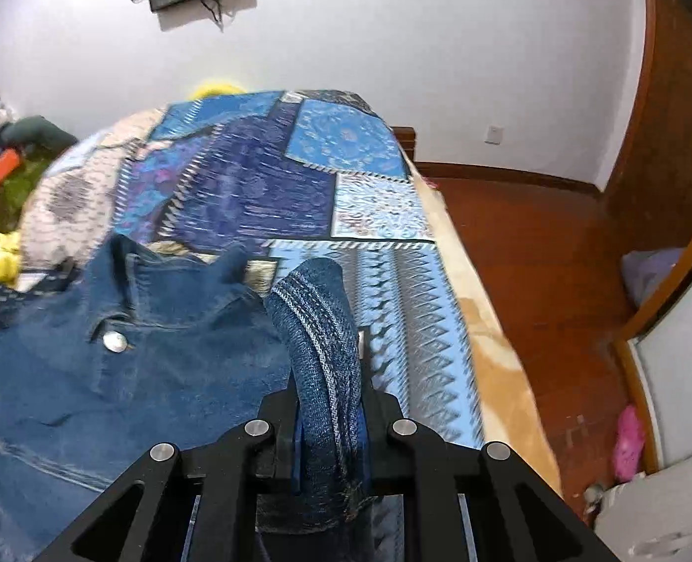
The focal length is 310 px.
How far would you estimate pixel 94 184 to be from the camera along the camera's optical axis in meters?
0.39

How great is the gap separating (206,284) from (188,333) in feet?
0.16

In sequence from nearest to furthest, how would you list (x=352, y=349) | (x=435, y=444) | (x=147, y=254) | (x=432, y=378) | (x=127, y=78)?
(x=435, y=444), (x=352, y=349), (x=432, y=378), (x=147, y=254), (x=127, y=78)

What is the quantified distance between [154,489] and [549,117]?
1.78 metres

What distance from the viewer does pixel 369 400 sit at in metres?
0.09

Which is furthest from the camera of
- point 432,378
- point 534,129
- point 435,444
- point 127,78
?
point 534,129

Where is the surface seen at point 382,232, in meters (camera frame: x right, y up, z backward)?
(0.045, 0.060, -0.370)

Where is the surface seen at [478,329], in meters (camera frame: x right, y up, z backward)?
(0.116, -0.041, -0.249)

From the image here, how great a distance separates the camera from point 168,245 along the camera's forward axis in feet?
1.02

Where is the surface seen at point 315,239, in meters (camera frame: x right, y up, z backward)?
(-0.036, 0.049, -0.361)

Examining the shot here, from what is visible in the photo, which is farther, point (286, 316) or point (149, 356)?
point (149, 356)

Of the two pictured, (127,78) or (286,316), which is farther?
(127,78)

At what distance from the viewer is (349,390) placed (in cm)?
9.0

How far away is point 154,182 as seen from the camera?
1.255 ft

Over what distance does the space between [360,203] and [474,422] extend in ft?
1.01

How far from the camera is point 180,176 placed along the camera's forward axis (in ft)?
1.18

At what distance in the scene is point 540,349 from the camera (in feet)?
2.65

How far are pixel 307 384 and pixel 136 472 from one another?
56 millimetres

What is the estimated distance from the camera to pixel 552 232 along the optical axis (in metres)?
1.18

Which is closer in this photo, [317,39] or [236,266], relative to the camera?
[236,266]

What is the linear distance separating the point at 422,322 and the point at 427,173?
1.34 m

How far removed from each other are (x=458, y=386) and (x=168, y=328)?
23.0 cm

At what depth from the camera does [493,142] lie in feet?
4.25
